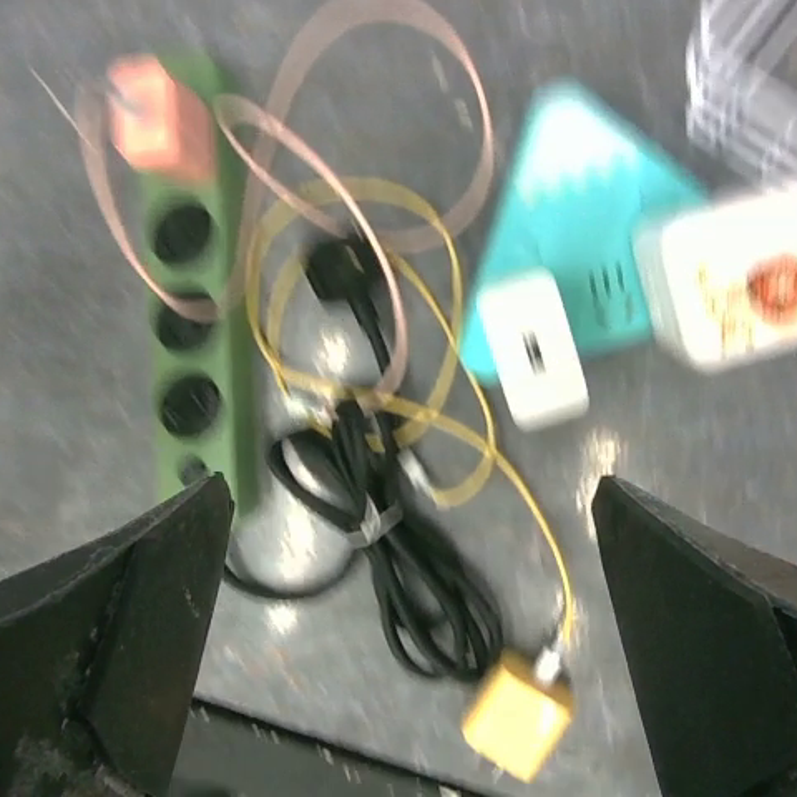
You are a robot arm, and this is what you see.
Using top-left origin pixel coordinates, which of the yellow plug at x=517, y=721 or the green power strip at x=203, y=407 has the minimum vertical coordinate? The green power strip
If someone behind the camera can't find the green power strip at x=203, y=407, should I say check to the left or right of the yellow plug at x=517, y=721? Left
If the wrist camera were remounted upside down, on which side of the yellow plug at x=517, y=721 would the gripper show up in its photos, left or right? Right
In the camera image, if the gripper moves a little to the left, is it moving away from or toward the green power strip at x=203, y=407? Toward
